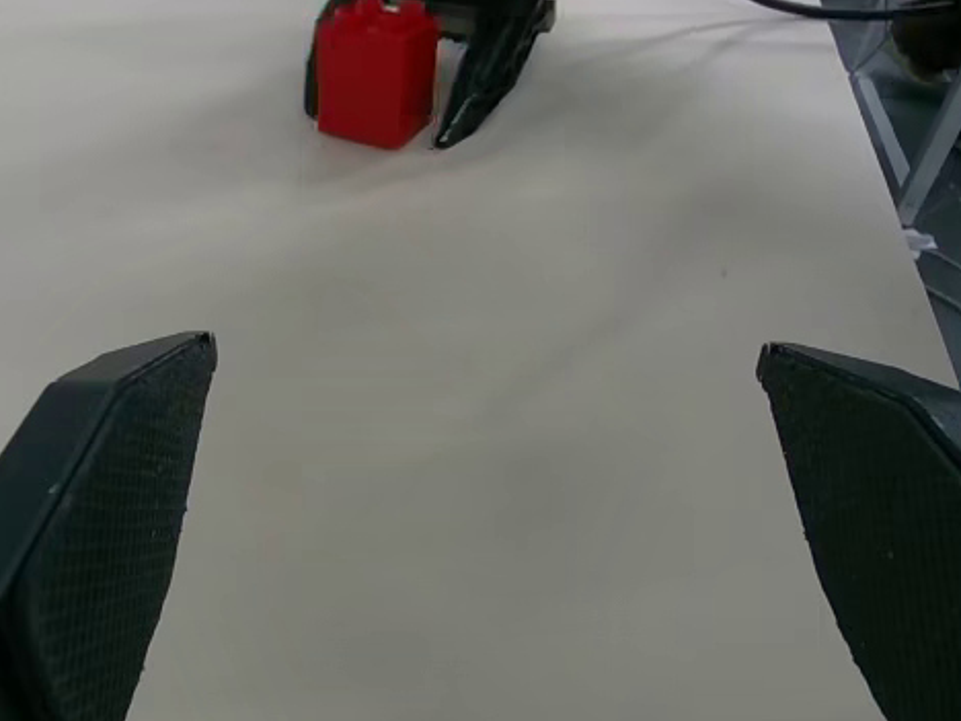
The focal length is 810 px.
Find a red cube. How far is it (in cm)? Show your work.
Location: (376, 54)
Opposite edges: (368, 145), (380, 1)
Apparent size = sqrt((380 - 368)^2 + (145 - 1)^2) = 144 px
Actual size: about 5.0 cm
Depth = focal length * actual size / apparent size = 810 * 5.0 / 144 = 28.1 cm
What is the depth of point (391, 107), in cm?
28.2
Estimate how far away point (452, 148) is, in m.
0.290
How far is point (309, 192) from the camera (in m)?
0.264
